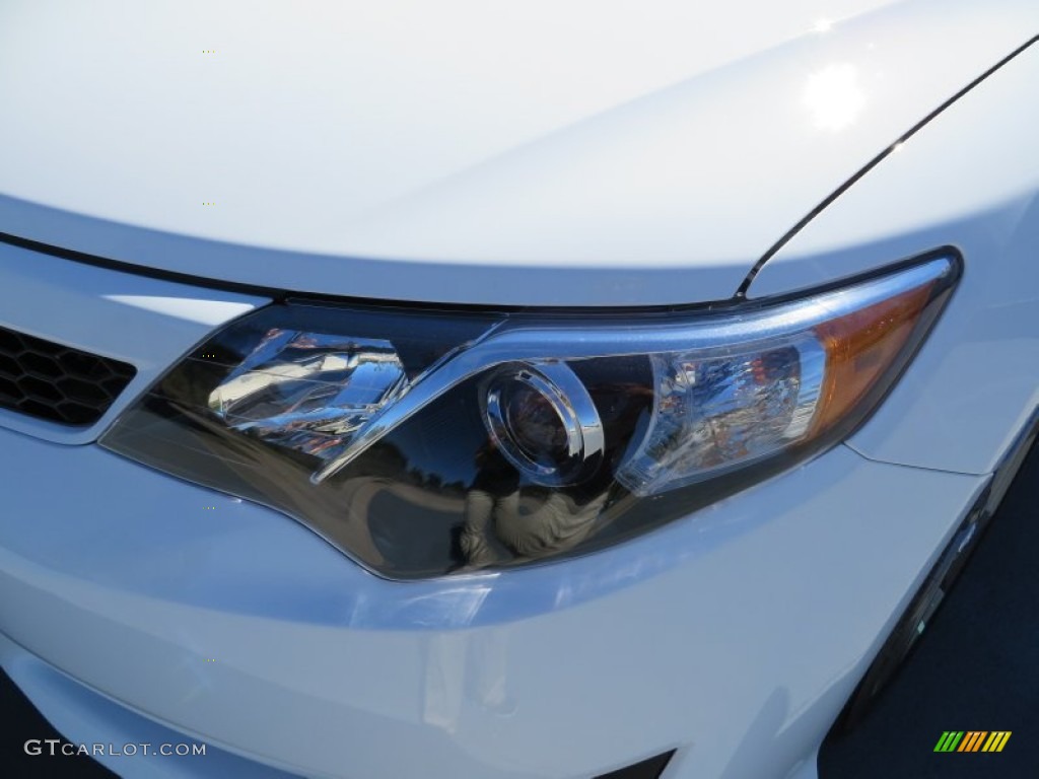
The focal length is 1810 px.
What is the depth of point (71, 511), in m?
1.437
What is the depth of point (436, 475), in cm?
135.6
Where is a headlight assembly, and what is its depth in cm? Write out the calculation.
Location: (520, 415)
Opposite edges: (109, 445), (906, 358)
Apparent size = √((906 − 109)² + (445 − 358)²) = 802 px
Physical size ≈ 60.0 cm
Depth = focal length × physical size ÷ apparent size = 1810 × 60.0 ÷ 802 = 135.4 cm
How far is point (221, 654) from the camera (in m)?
1.370
